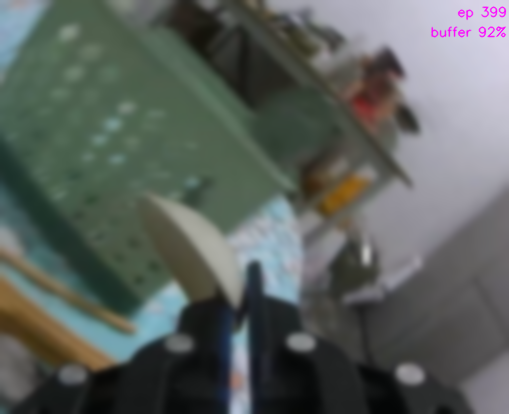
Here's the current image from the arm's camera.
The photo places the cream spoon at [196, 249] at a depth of 0.113 meters.
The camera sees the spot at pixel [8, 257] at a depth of 0.162 meters.
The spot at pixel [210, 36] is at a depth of 1.732 meters.
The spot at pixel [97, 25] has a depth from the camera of 0.161 meters.
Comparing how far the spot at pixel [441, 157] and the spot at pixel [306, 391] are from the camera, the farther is the spot at pixel [441, 157].
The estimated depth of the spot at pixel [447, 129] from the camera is 1.899 meters.
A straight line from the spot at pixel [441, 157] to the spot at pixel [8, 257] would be 2.250 meters long.
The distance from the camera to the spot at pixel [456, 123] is 1.875 meters.
